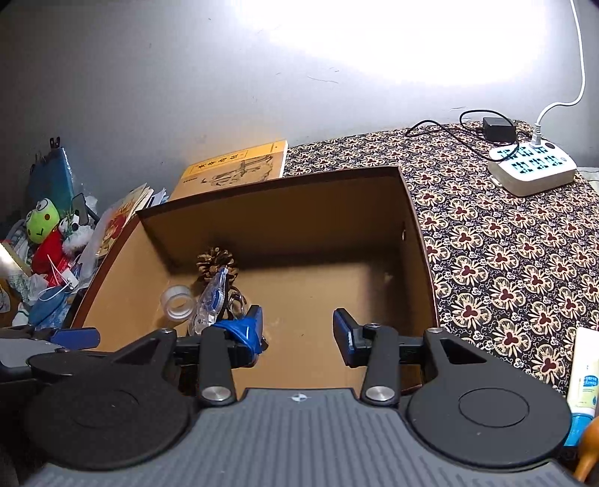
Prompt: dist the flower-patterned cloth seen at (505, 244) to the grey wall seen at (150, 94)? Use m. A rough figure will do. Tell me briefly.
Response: It comes to 0.70 m.

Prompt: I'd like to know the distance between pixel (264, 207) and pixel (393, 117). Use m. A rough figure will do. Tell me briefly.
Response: Around 0.39 m.

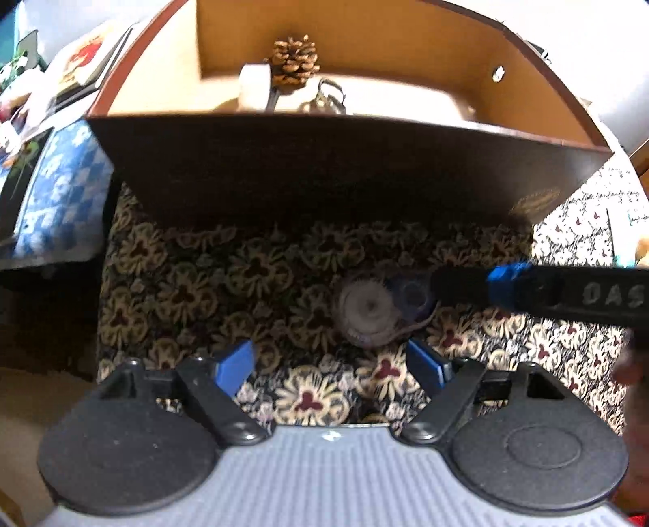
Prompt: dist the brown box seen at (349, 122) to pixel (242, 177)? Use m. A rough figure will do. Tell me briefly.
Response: It comes to 0.06 m.

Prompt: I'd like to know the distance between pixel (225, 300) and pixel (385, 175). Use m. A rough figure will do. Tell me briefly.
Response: Around 0.12 m.

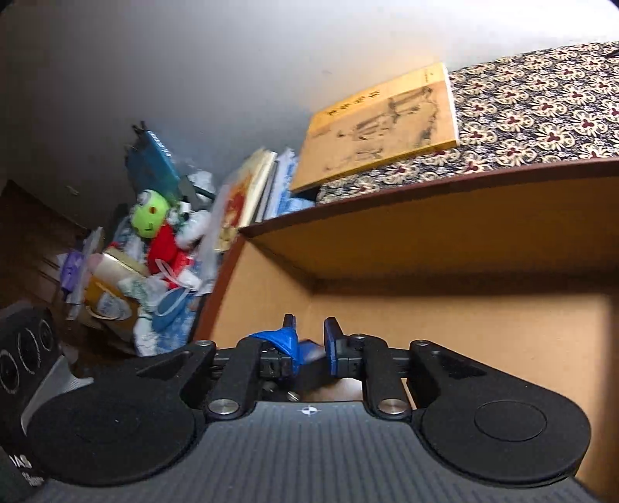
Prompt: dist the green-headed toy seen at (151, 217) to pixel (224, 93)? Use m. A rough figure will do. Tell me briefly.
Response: It comes to 0.35 m.

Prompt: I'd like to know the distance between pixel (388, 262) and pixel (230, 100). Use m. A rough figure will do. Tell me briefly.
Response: Around 0.46 m.

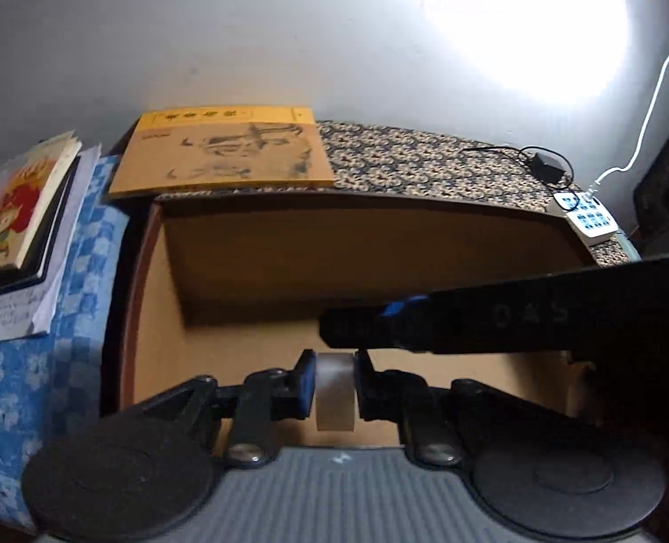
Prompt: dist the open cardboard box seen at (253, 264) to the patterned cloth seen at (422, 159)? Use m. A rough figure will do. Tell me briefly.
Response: It comes to 0.34 m.

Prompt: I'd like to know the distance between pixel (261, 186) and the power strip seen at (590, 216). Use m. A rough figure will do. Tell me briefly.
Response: Around 0.51 m.

